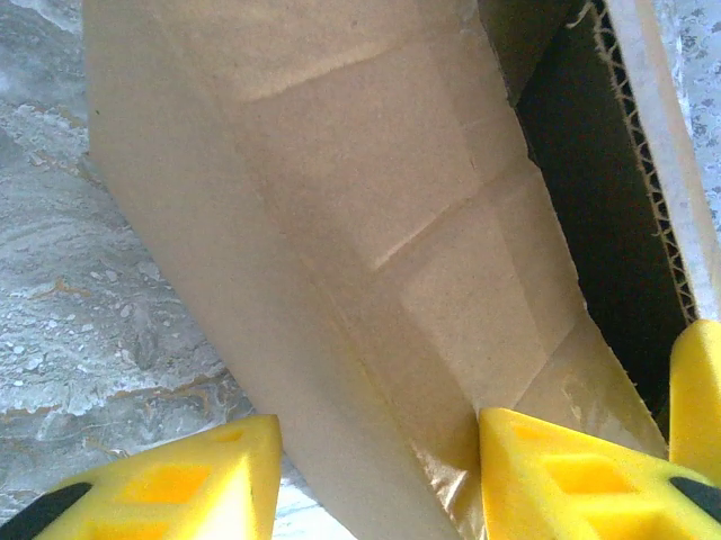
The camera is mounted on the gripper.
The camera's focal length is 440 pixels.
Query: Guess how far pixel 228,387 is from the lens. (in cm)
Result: Around 22 cm
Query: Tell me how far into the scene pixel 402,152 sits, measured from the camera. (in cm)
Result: Around 8 cm
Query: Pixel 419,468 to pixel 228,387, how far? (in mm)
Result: Around 164 mm
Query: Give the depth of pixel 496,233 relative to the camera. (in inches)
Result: Around 4 in
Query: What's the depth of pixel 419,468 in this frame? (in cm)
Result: Around 8 cm
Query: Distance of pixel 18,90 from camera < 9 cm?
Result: No
